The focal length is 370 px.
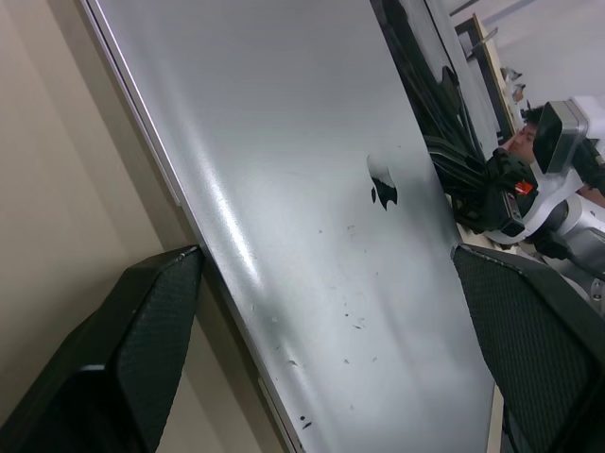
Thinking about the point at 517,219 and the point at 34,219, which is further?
the point at 517,219

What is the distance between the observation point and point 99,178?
0.289ft

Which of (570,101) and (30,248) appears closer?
(30,248)

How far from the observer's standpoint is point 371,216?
158mm

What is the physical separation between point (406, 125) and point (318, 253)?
15.0 centimetres

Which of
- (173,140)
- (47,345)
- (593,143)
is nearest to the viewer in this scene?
(47,345)

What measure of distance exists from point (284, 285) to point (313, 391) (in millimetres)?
32

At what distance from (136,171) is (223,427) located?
70 mm

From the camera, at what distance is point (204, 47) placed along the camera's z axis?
0.101 meters

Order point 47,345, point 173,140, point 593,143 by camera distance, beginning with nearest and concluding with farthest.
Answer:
point 47,345
point 173,140
point 593,143

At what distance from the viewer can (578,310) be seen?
0.203 ft

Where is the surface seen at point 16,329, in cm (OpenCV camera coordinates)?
(-5.3, 2.0, 6.8)

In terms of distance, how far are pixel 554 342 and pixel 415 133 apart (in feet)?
0.671

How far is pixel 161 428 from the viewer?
0.232 feet

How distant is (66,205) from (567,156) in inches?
12.24

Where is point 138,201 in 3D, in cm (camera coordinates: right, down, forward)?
(-4.1, -0.6, 9.2)

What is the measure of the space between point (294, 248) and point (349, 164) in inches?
2.27

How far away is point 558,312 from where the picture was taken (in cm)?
6.1

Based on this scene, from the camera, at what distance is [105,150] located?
0.090m

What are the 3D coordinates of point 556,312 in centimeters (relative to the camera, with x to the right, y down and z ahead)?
(4.3, 1.5, 6.1)

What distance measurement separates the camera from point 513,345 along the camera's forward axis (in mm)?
74

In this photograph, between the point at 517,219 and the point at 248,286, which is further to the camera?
the point at 517,219

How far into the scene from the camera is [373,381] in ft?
0.420
